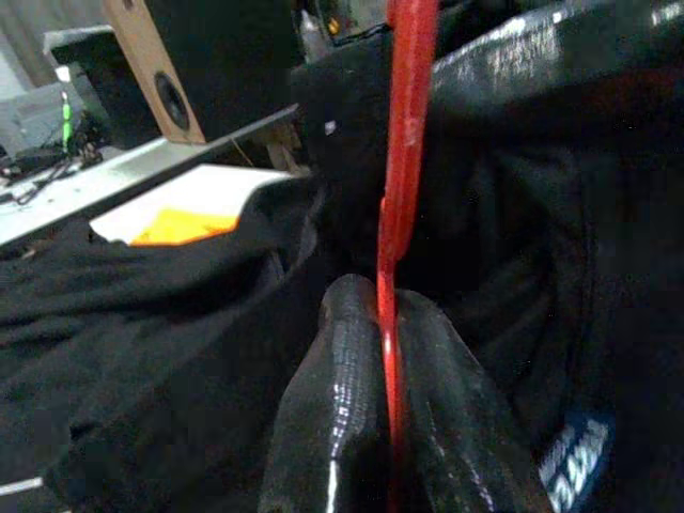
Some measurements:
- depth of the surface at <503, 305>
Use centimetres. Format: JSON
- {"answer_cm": 10.6}
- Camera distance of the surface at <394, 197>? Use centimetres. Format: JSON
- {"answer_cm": 6.2}
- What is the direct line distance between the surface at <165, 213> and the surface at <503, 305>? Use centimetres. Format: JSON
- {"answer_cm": 45.9}
